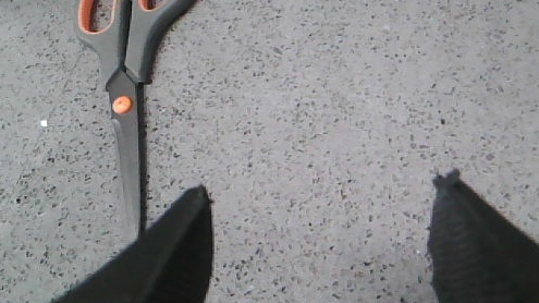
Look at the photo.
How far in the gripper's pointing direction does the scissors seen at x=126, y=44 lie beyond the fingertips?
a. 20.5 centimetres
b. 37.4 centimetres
a.
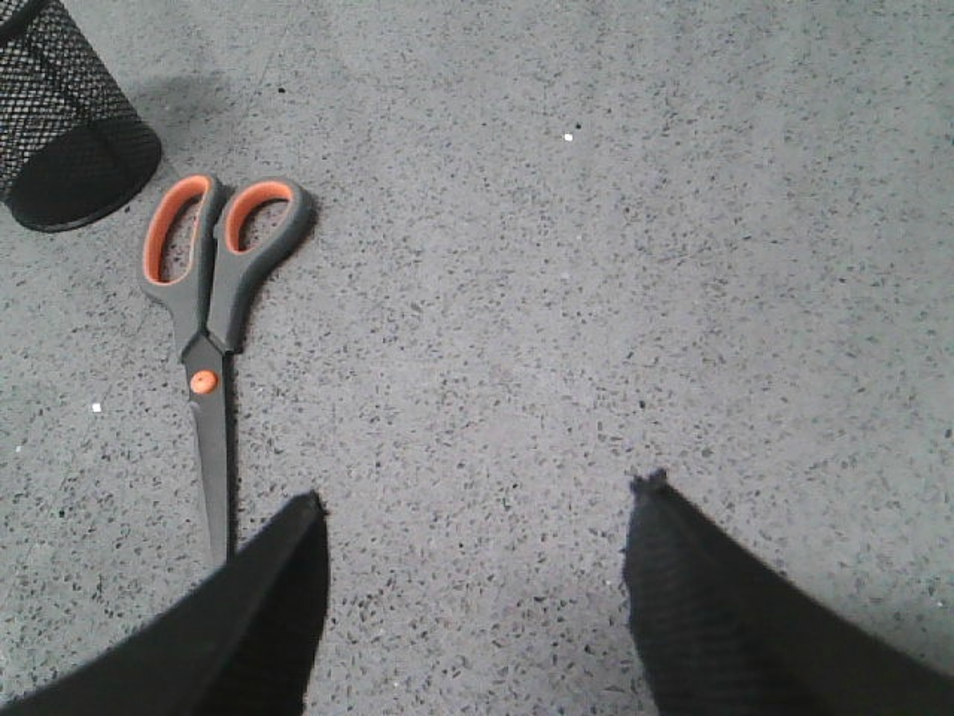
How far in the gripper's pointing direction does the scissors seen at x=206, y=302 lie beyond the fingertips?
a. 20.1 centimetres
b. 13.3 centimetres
a.
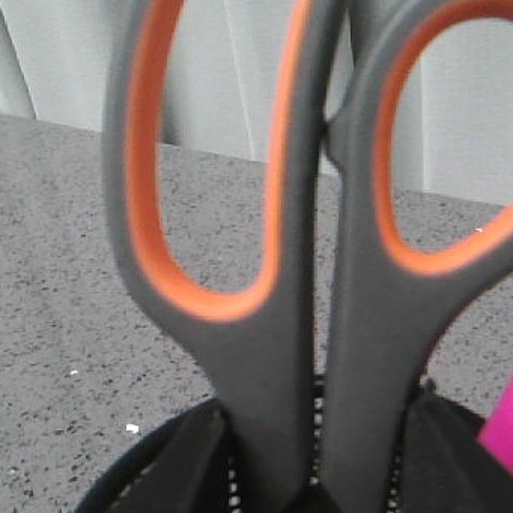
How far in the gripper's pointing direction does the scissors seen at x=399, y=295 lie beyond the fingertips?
1.0 centimetres
